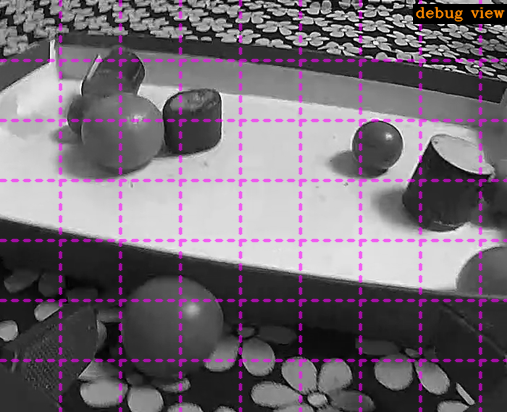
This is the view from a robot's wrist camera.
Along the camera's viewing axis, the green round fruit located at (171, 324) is 16.4 centimetres out.
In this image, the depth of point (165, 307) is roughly 16.6 centimetres.
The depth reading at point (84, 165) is 28.2 centimetres.
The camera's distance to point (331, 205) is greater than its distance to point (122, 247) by 7.4 centimetres.
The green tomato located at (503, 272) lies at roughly 18.0 centimetres from the camera.
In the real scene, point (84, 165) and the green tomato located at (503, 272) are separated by 21.3 centimetres, point to point.
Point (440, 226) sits 23.9 centimetres from the camera.
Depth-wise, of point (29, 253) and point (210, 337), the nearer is point (210, 337).
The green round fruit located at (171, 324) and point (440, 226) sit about 13.7 centimetres from each other.
